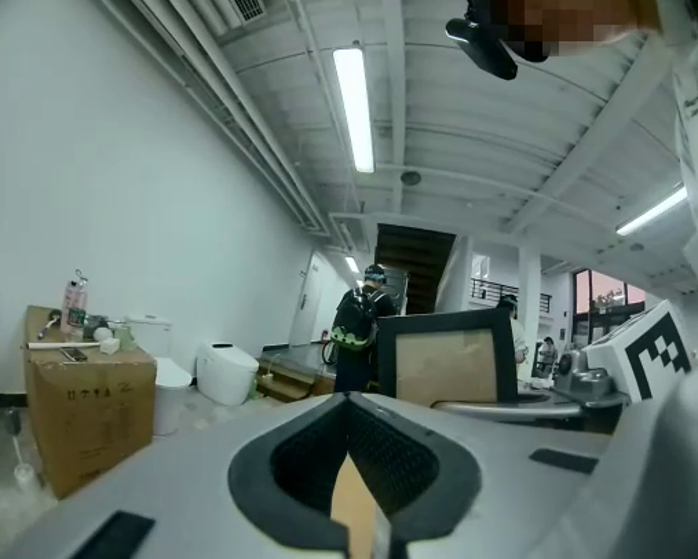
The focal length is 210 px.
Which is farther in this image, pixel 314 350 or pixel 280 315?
pixel 314 350

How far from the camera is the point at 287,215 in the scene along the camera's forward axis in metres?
2.89

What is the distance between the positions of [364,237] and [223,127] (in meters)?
2.83

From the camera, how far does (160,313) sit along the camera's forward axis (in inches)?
49.61

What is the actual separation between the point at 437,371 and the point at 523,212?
2919 mm

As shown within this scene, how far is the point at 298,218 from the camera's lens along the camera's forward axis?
3.05 m

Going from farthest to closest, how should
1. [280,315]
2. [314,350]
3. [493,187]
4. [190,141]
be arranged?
[314,350] → [280,315] → [493,187] → [190,141]

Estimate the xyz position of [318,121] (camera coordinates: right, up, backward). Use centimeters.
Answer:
(-27.4, 149.6, -171.1)

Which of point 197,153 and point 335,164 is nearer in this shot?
point 197,153

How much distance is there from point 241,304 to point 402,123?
2389 millimetres

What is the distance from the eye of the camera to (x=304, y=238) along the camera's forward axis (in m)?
3.59

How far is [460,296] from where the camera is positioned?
2.65 metres

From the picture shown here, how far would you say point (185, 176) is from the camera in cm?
130.2

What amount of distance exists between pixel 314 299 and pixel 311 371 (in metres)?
1.96

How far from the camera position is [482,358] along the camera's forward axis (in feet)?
0.46

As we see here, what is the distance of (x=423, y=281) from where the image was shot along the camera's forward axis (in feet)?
12.25

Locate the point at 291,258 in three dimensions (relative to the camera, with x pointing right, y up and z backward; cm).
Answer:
(-91.1, 34.4, -321.3)

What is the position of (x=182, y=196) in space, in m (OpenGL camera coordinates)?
(-1.301, 0.679, -1.322)

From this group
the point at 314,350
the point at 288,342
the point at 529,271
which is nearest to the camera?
the point at 529,271

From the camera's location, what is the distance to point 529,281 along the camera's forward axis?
2.23 m

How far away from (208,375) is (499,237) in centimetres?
366.5

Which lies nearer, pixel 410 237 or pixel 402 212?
pixel 402 212

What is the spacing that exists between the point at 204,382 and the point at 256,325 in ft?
3.54
